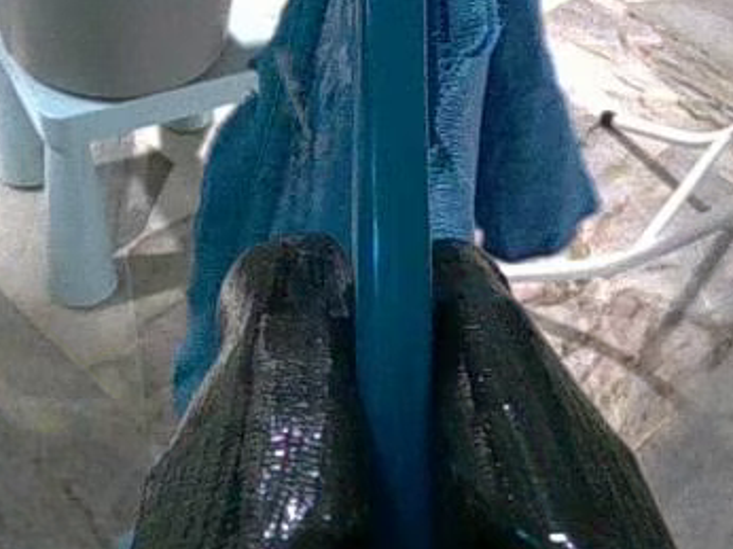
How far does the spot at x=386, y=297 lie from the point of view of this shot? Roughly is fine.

72 millimetres

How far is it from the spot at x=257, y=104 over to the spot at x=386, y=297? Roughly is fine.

122 millimetres

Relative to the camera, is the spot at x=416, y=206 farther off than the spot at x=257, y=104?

Nope

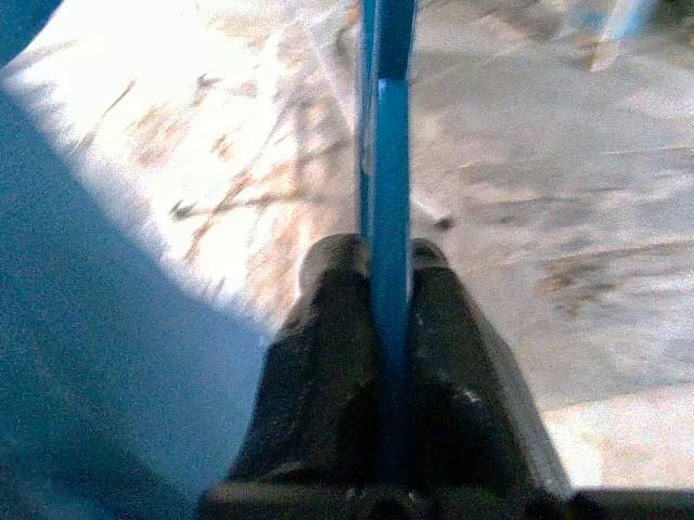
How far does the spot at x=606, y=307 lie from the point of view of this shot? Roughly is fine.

909 millimetres

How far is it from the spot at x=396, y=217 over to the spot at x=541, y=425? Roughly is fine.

39 millimetres

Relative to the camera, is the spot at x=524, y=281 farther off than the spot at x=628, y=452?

Yep

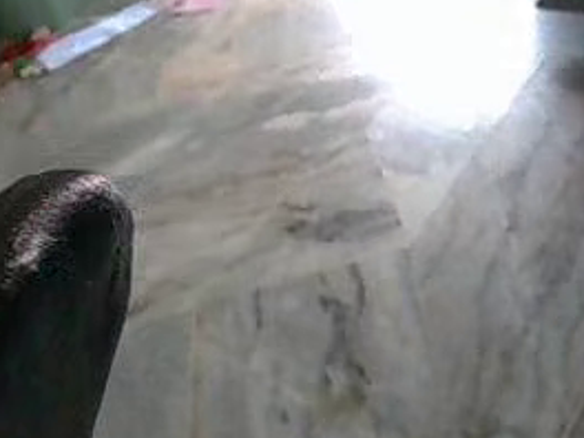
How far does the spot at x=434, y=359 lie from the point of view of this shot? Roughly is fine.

1122 millimetres

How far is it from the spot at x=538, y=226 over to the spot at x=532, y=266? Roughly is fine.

78 millimetres

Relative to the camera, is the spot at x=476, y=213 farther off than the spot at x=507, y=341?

Yep

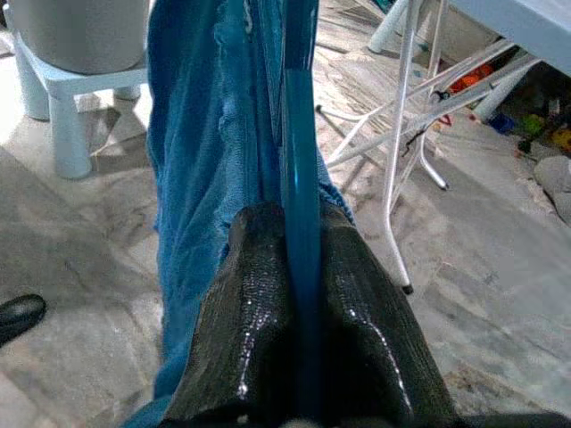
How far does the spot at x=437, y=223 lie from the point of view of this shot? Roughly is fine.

1270 millimetres

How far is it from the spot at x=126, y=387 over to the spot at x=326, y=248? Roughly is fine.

804 millimetres

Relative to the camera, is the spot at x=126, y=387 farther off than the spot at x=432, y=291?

Nope

